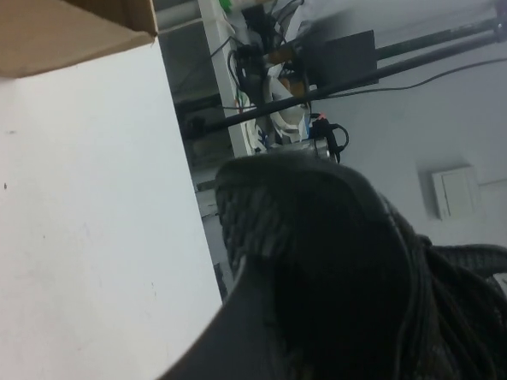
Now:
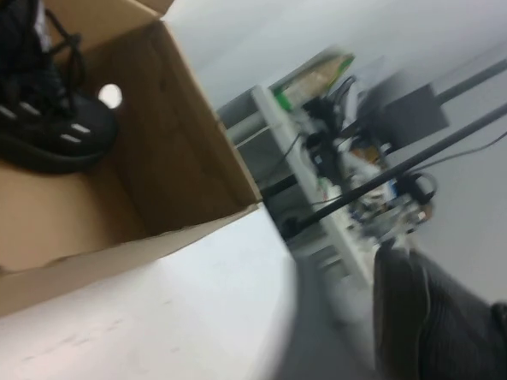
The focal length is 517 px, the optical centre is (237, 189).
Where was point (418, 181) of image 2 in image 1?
[334, 131]
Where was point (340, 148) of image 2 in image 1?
[270, 72]
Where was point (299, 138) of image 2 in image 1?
[230, 41]
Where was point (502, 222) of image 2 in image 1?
[396, 188]
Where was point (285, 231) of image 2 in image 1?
[189, 130]
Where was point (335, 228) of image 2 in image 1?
[243, 143]
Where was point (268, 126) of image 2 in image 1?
[202, 18]
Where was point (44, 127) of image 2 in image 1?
out of view
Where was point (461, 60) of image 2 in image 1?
[408, 19]
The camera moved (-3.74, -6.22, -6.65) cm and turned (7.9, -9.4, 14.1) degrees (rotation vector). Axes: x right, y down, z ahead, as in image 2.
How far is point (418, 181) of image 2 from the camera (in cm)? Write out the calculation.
Match in image 1: (334, 131)
Lens distortion: small
Without the rotation = (334, 131) rotated by (-7.9, 9.4, -14.1) degrees = (414, 168)
Parallax in y = 168 - 181 = -13 px
Pixels from centre = 168 - 189 = -21 px
Depth = (focal length * move down - pixels from centre * move ahead) / parallax = (517 * (-6.22) - (-21) * (-6.65)) / (-13) = (-3215.74 - 139.65) / (-13) = -3355.39 / (-13) = 258.1 cm
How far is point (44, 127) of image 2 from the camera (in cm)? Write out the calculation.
Match in image 1: out of view, so can't triangulate
Depth: about 39.1 cm
